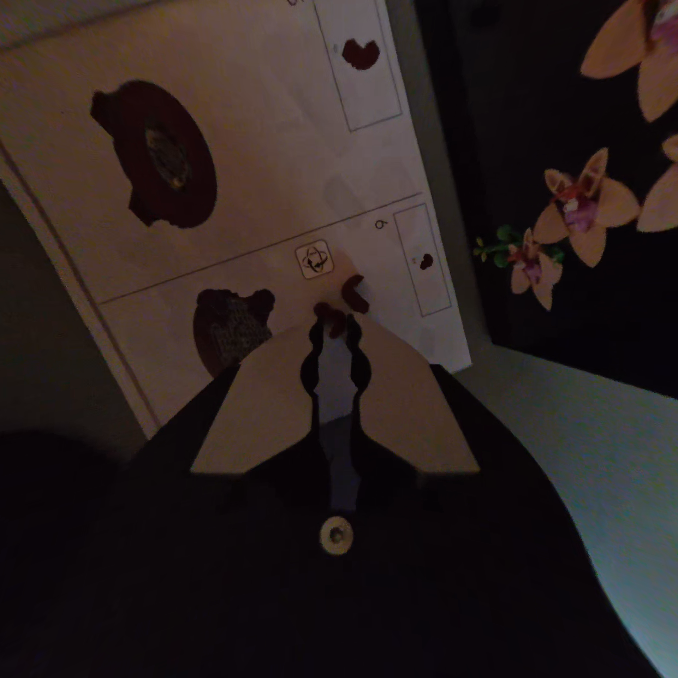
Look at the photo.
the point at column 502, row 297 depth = 13.6 cm
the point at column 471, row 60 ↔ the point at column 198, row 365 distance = 17.3 cm
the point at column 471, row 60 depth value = 10.7 cm
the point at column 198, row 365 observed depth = 14.3 cm
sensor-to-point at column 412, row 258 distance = 14.7 cm
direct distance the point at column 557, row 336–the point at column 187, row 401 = 17.0 cm
